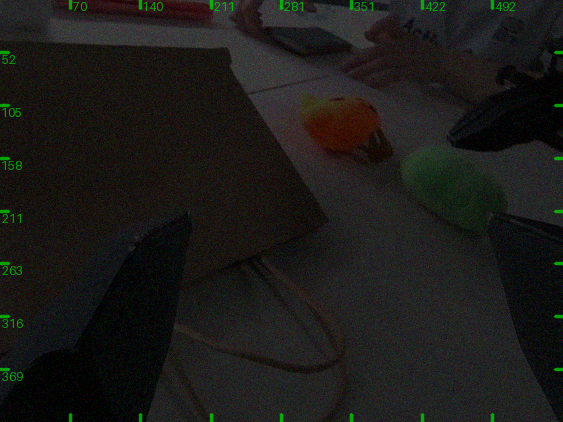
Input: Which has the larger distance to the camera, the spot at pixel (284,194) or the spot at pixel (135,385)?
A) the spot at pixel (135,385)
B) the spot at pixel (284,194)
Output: B
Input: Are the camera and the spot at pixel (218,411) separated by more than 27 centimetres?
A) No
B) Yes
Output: A
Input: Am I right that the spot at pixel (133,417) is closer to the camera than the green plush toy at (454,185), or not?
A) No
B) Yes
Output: B
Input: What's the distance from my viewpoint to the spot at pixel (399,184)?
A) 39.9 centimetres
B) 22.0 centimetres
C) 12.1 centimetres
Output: A
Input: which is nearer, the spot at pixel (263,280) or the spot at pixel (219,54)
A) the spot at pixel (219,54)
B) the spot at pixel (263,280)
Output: B
